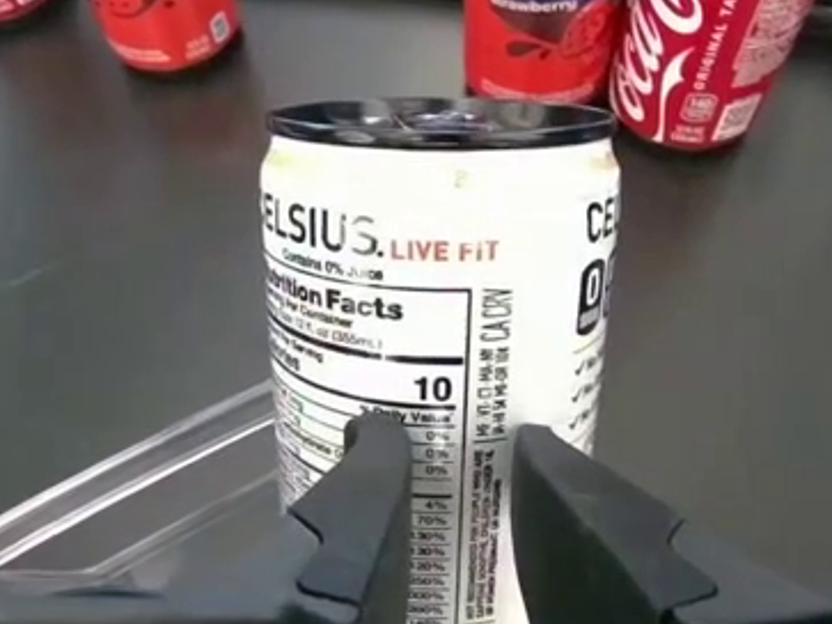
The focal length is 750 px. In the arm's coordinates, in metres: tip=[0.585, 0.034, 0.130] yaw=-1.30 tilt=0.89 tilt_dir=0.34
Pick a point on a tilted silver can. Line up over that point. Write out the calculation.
Tilted silver can: at (441, 306)
Going straight down, the gripper lands at: (461, 463)
Gap right in the picture ≈ -0.002 m
Gap up in the picture ≈ 0.012 m
Picture right, in the arm's axes = (cos(yaw), sin(yaw)) = (cos(-1.30), sin(-1.30)) = (0.267, -0.964)
Picture up, in the arm's axes = (-sin(yaw), cos(yaw)) = (0.964, 0.267)
Move = gap right × picture right + gap up × picture up = -0.002 × (0.267, -0.964) + 0.012 × (0.964, 0.267) = (0.011, 0.005) m
Target = tip + move = (0.585, 0.034) + (0.011, 0.005) = (0.596, 0.039) m
Length of the move = √(0.011² + 0.005²) = 0.012 m
Lined up before the move (within 0.02 m)? 0.012 < 0.02, so yes
